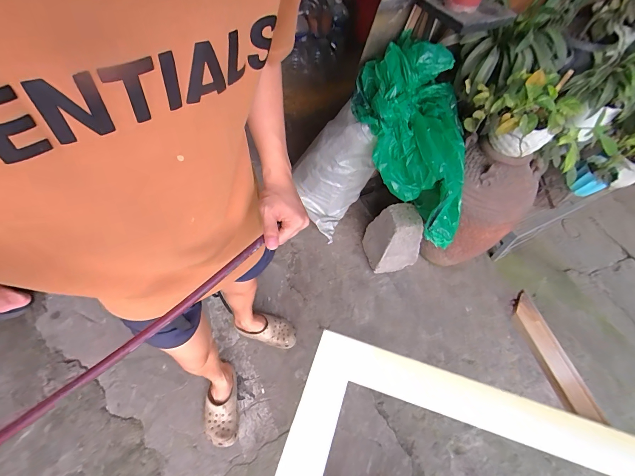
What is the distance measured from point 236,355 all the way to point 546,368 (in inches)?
42.79

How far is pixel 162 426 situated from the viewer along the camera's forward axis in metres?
1.096

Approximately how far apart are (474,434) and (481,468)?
0.336ft

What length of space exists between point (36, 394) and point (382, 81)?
5.240 feet

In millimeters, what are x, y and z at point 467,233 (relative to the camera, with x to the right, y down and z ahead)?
(555, -18, 1188)

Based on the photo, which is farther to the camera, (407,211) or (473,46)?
(407,211)

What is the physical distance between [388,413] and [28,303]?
1472 mm

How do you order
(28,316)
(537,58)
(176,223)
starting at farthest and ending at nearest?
(28,316)
(537,58)
(176,223)

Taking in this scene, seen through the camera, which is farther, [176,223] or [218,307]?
[218,307]

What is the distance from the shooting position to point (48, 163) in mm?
223

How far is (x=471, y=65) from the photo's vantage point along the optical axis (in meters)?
1.033

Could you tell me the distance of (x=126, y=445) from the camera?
1057mm

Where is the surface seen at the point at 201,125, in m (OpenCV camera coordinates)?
(-0.103, -0.100, 0.285)

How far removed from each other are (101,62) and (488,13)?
1117 millimetres

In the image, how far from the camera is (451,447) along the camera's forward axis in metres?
1.132

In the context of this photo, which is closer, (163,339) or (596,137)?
(163,339)

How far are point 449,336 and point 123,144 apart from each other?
139.3 centimetres

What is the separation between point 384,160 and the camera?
44.43 inches

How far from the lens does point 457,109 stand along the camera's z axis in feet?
3.740

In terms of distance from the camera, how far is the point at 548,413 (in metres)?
0.313

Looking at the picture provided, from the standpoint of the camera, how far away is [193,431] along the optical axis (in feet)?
3.589

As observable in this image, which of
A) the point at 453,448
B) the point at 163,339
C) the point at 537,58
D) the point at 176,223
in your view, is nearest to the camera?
the point at 176,223

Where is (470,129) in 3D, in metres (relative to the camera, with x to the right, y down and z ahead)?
(0.507, -0.360, 1.065)
